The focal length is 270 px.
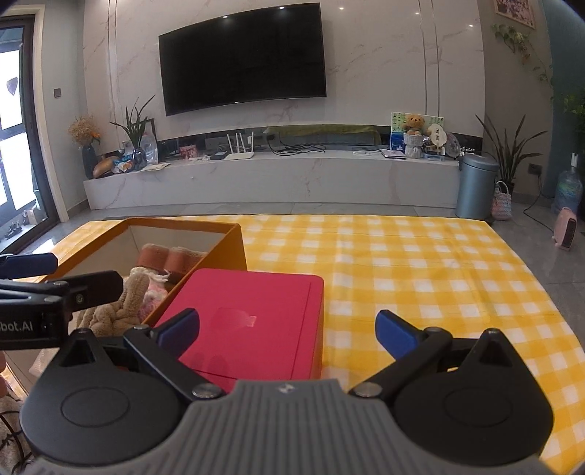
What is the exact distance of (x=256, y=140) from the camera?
1840mm

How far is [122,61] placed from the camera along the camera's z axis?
1.633 meters

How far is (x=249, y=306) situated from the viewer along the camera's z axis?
7.22 inches

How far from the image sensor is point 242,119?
1788 millimetres

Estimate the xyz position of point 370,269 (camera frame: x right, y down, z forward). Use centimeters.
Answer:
(12.5, 3.5, 40.2)

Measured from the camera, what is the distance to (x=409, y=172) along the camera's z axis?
60.16 inches

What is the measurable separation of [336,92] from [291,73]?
1.061ft

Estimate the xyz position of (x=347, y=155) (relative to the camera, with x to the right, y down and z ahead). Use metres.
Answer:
(0.372, -0.574, 1.627)

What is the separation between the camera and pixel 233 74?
5.057 ft

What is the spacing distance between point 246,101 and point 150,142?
3.050 feet

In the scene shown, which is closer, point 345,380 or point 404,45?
point 345,380

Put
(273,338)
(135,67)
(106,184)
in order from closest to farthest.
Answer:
1. (273,338)
2. (135,67)
3. (106,184)

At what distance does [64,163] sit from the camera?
1.916 m

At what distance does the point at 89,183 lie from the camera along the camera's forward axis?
79.80 inches

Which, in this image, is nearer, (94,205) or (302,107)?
(302,107)

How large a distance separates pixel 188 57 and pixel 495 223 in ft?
7.738

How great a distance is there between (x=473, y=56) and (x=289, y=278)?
2.112 m
